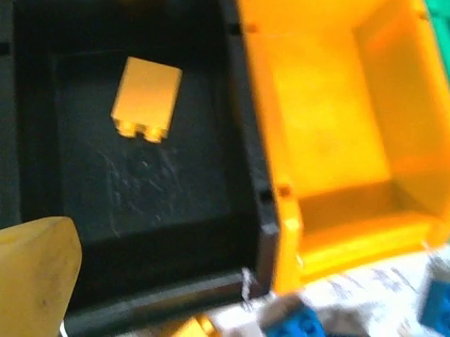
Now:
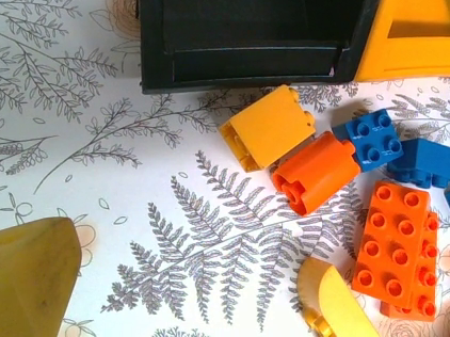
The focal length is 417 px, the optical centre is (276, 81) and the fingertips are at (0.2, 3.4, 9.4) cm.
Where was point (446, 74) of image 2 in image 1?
[377, 259]
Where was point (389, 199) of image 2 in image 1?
out of view
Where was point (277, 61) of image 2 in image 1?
[184, 299]
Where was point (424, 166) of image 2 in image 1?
out of view
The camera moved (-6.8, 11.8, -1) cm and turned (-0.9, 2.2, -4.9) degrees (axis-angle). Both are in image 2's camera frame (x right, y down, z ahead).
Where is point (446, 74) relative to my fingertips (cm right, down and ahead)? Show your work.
Same point in image 1: (377, 259)
Lens distortion: small
With the camera's turn undone = (377, 259) rotated by (0.9, -2.2, 4.9) degrees = (345, 257)
Parallax in y = 257 - 74 = 183 px
Pixels from centre = 257 - 81 = 176 px
Depth = (focal length * move down - pixels from centre * move ahead) / parallax = (417 * 11.8 - 176 * (-1)) / 183 = (4920.6 - (-176)) / 183 = 5096.6 / 183 = 27.9 cm
Right of the camera = (x - centre x) * depth / focal length = (446 - 276) * 27.9 / 417 = 11.4 cm
Down from the camera = (y - centre y) * depth / focal length = (74 - 81) * 27.9 / 417 = -0.5 cm
From the fingertips = (right, down, depth) - fingertips = (11.4, -0.5, 27.9) - (0.2, 3.4, 9.4) = (11.2, -3.9, 18.5) cm
Would the fingertips close on that exact spot? no
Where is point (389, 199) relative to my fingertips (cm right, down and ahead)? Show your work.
Same point in image 1: out of view, so can't triangulate
Depth by eye ≈ 24.2 cm
Right of the camera = (x - centre x) * depth / focal length = (389 - 276) * 24.2 / 417 = 6.6 cm
Down from the camera = (y - centre y) * depth / focal length = (199 - 81) * 24.2 / 417 = 6.8 cm
From the fingertips = (right, down, depth) - fingertips = (6.6, 6.8, 24.2) - (0.2, 3.4, 9.4) = (6.4, 3.4, 14.8) cm
Would the fingertips close on that exact spot? no
